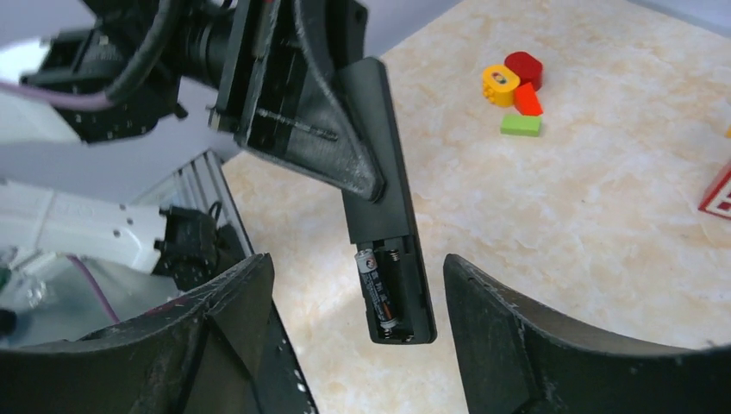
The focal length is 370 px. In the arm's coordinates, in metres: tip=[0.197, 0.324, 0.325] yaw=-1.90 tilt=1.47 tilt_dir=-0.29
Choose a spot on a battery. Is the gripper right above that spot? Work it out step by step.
Battery: at (366, 262)
Spot straight below the gripper: (392, 305)
Gap right in the image ≈ -0.009 m
Gap up in the image ≈ 0.019 m
Image right, in the arm's axes = (cos(yaw), sin(yaw)) = (cos(-1.90), sin(-1.90)) = (-0.323, -0.946)
Image up, in the arm's axes = (-sin(yaw), cos(yaw)) = (0.946, -0.323)
Move = gap right · image right + gap up · image up = -0.009 · (-0.323, -0.946) + 0.019 · (0.946, -0.323) = (0.021, 0.002) m
Target = tip + move = (0.197, 0.324) + (0.021, 0.002) = (0.218, 0.326) m
Length of the move = √(0.021² + 0.002²) = 0.021 m
Lined up (within 0.02 m)? 0.021 ≥ 0.02, so no
